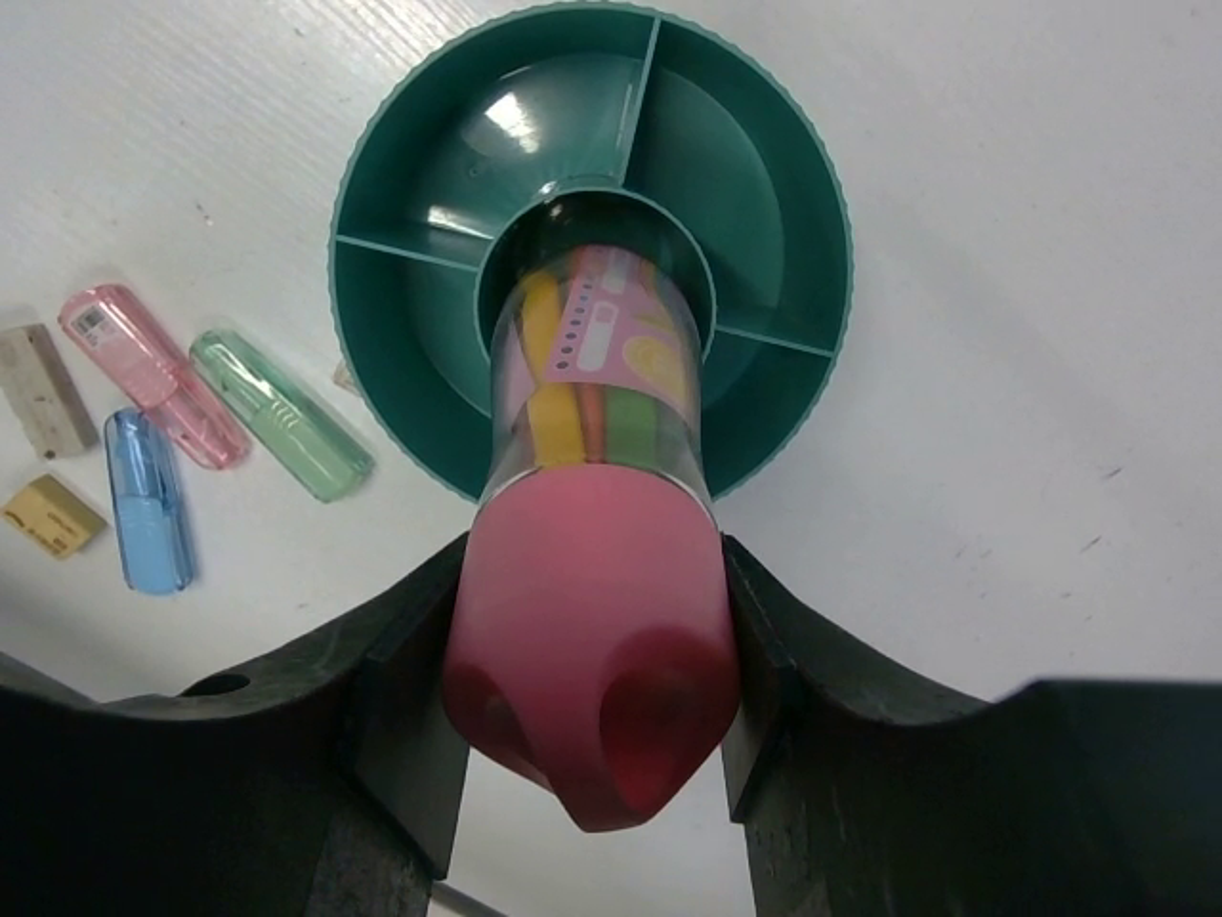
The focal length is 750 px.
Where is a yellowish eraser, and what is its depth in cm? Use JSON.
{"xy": [44, 507], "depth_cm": 31.4}
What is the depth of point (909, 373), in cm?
32.4
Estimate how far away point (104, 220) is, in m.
0.285
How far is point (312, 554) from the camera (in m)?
0.341
